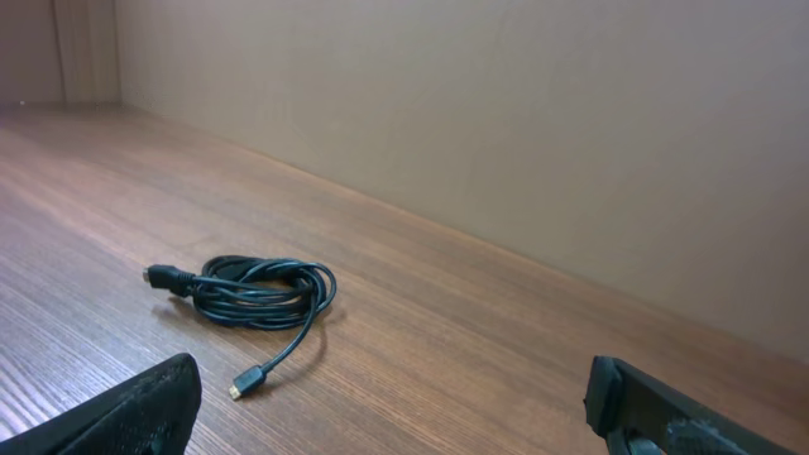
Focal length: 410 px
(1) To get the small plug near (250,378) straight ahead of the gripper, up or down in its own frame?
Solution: Down
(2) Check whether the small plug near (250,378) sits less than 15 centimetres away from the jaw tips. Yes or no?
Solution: No
